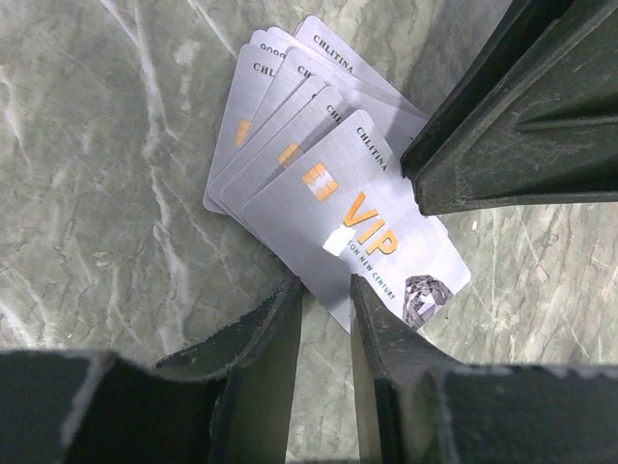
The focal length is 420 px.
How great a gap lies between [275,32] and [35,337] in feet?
0.385

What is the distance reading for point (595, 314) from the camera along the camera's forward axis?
235mm

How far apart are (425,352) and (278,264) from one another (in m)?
0.080

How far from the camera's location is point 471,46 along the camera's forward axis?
0.173 metres

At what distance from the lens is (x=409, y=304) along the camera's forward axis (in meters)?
0.166

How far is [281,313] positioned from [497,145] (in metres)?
0.078

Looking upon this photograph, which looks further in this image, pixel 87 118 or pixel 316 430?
pixel 316 430

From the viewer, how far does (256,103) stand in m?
0.135

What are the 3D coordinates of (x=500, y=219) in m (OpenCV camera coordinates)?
(0.092, -0.006, 0.193)

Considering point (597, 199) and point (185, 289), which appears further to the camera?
point (185, 289)

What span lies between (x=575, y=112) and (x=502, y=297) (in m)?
0.113

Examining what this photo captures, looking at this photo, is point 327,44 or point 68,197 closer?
point 68,197

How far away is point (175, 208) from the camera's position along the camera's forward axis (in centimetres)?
13.5

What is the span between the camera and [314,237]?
147 millimetres

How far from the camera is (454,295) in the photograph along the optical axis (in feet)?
0.569

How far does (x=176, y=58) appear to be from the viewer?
12.9 cm

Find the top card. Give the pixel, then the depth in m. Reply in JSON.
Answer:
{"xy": [369, 233], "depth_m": 0.152}

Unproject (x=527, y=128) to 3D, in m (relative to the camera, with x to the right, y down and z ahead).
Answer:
(0.062, -0.030, 0.114)
